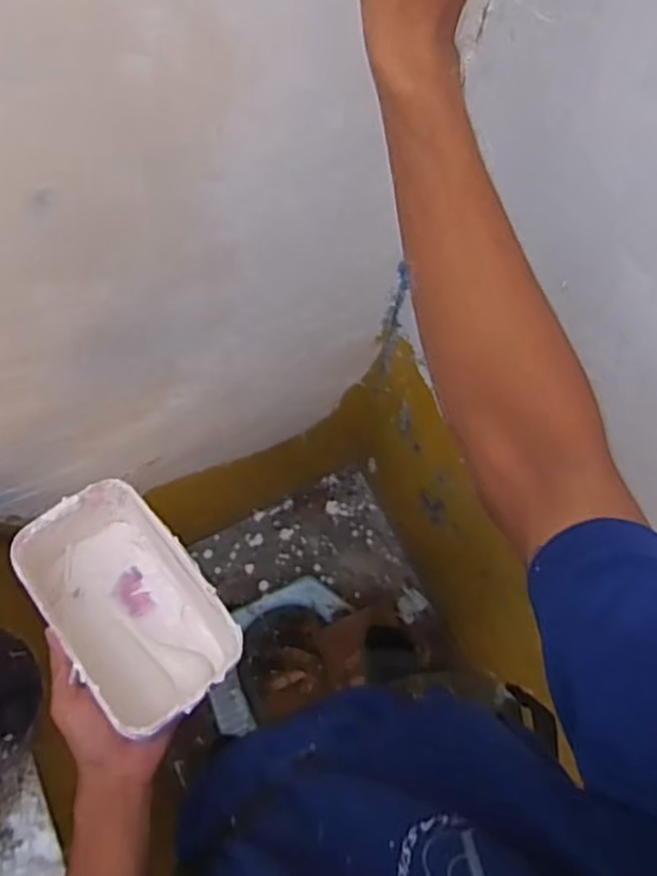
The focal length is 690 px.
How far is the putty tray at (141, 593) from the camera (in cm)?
57.0
